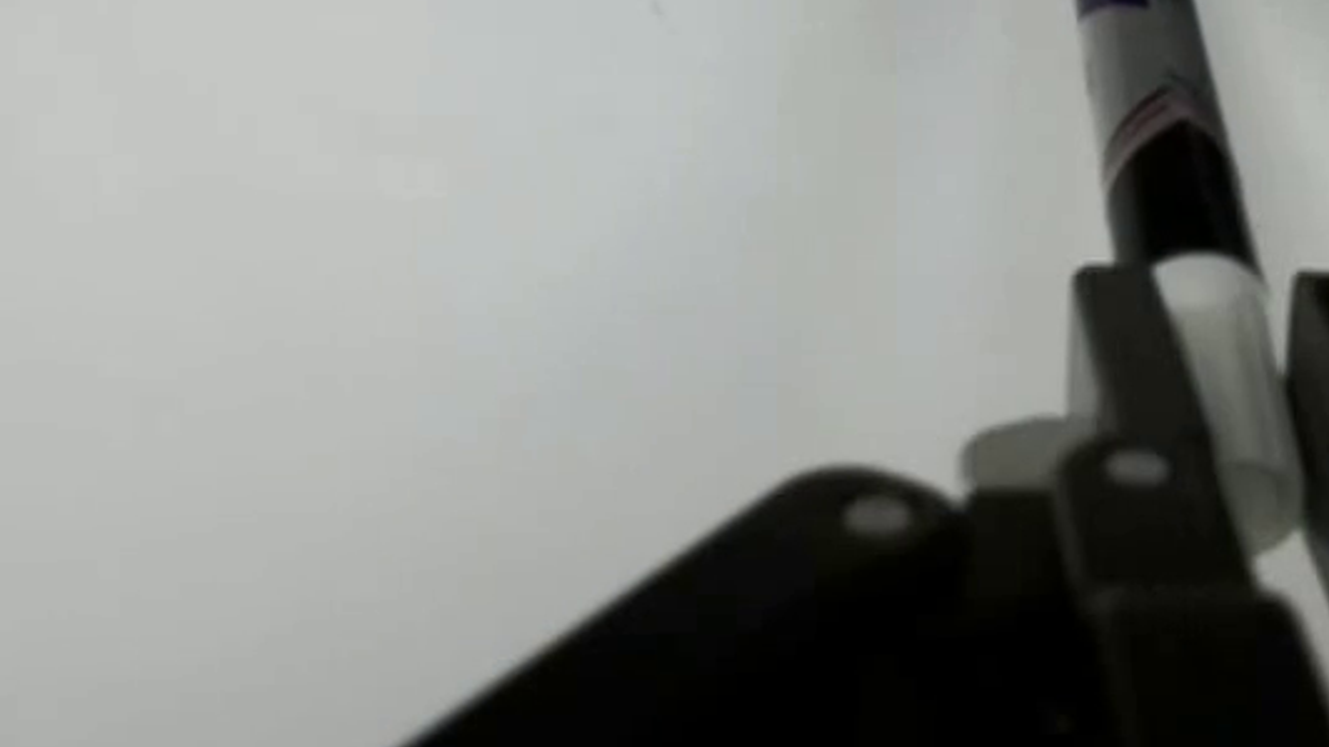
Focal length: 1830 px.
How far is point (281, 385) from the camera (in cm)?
36.7
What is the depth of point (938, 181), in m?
0.33
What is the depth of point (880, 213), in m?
0.33
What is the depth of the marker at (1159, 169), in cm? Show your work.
True span ≈ 1.5 cm
Edge pixels: (1102, 183), (1229, 154)
Span in pixels = sqrt((1229 - 1102)^2 + (183 - 154)^2) = 130 px
Distance from the camera = focal length * true span / span in pixels = 1830 * 1.5 / 130 = 21.1 cm
